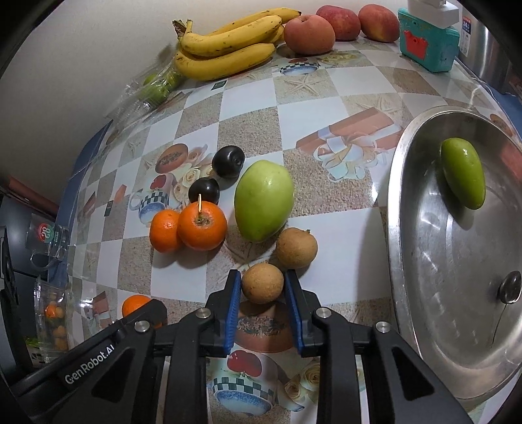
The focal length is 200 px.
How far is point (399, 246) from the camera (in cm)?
8.1
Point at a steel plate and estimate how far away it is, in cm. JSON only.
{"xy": [424, 293], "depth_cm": 9.1}
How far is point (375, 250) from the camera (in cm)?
11.4
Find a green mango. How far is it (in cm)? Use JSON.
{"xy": [263, 201], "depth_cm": 11.4}
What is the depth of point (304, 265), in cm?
11.5
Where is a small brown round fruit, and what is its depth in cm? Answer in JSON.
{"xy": [262, 283], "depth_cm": 11.1}
